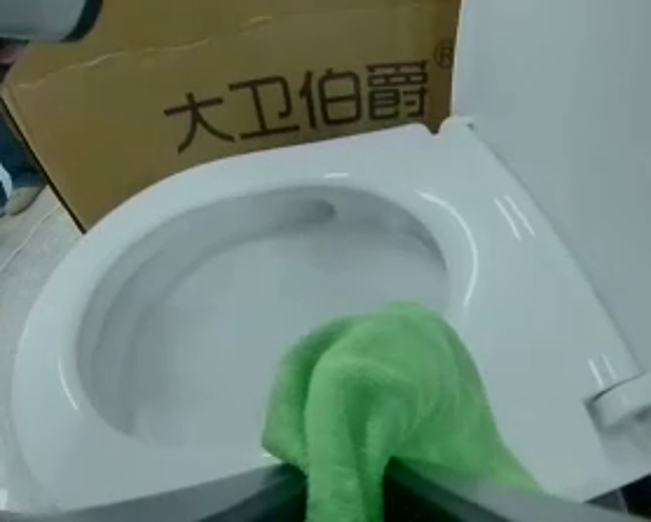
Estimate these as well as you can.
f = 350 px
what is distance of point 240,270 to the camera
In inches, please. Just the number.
15.4

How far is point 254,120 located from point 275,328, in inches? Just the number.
10.5

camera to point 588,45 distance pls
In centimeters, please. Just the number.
15.3

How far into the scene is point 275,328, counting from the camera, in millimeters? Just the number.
368

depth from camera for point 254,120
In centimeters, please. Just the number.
44.4

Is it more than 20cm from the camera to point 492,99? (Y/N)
Y

